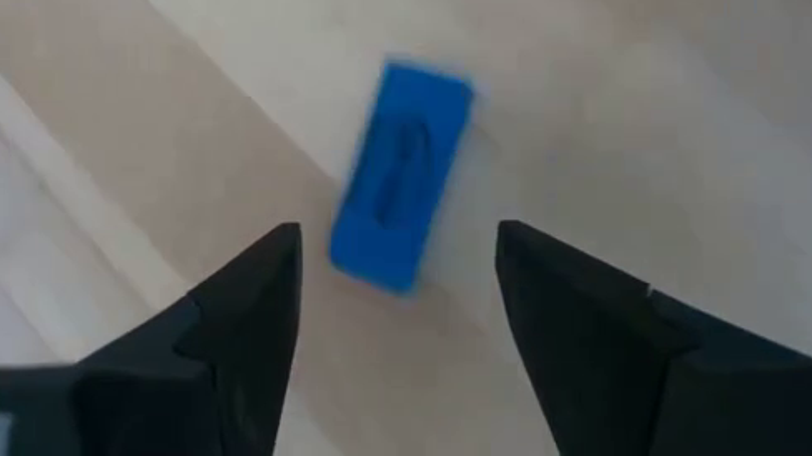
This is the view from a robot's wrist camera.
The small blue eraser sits 114 mm from the camera.
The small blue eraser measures 19 mm across.
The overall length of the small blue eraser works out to 48 mm.
